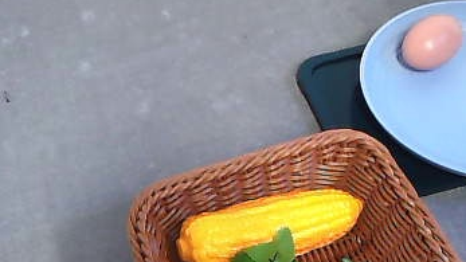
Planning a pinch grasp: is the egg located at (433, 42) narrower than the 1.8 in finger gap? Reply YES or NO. NO
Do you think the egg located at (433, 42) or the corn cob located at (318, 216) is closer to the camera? The corn cob
